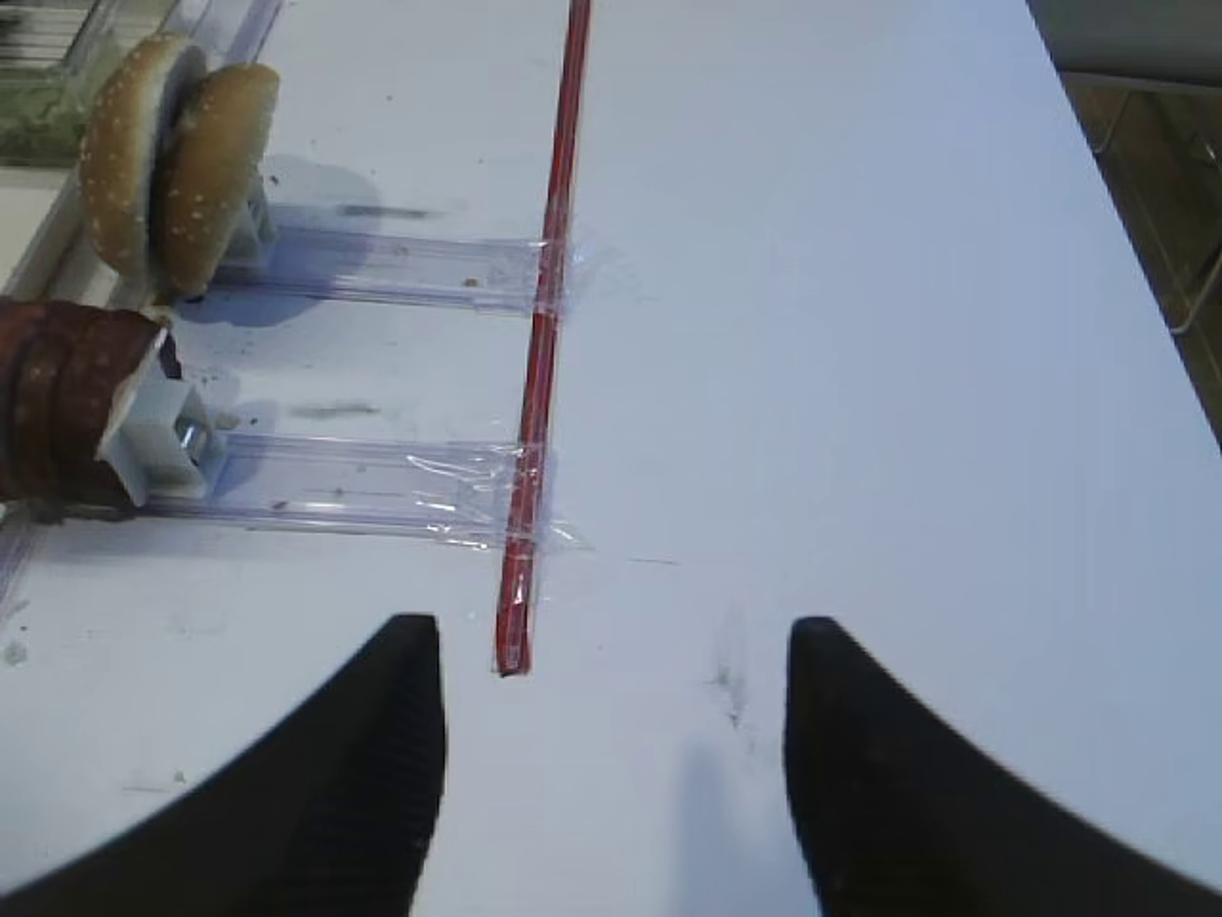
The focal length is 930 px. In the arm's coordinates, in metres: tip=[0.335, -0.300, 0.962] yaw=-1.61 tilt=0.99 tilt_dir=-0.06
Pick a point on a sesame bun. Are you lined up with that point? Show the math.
Sesame bun: pixel (210, 163)
Spot straight below the gripper: (586, 903)
Offset right in the picture ≈ -0.131 m
Offset up in the picture ≈ 0.212 m
Picture right, in the arm's axes = (cos(yaw), sin(yaw)) = (cos(-1.61), sin(-1.61)) = (-0.039, -0.999)
Picture up, in the arm's axes = (-sin(yaw), cos(yaw)) = (0.999, -0.039)
Move = offset right × picture right + offset up × picture up = -0.131 × (-0.039, -0.999) + 0.212 × (0.999, -0.039) = (0.217, 0.123) m
Target = tip + move = (0.335, -0.300) + (0.217, 0.123) = (0.552, -0.177) m
Length of the move = √(0.217² + 0.123²) = 0.249 m
Lined up (within 0.02 m)? 0.249 ≥ 0.02, so no
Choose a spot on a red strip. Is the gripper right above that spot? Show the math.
Red strip: pixel (545, 333)
Spot straight below the gripper: (586, 903)
Offset right in the picture ≈ -0.021 m
Offset up in the picture ≈ 0.208 m
Picture right, in the arm's axes = (cos(yaw), sin(yaw)) = (cos(-1.61), sin(-1.61)) = (-0.039, -0.999)
Picture up, in the arm's axes = (-sin(yaw), cos(yaw)) = (0.999, -0.039)
Move = offset right × picture right + offset up × picture up = -0.021 × (-0.039, -0.999) + 0.208 × (0.999, -0.039) = (0.209, 0.013) m
Target = tip + move = (0.335, -0.300) + (0.209, 0.013) = (0.544, -0.287) m
Length of the move = √(0.209² + 0.013²) = 0.209 m
Lined up (within 0.02 m)? 0.209 ≥ 0.02, so no
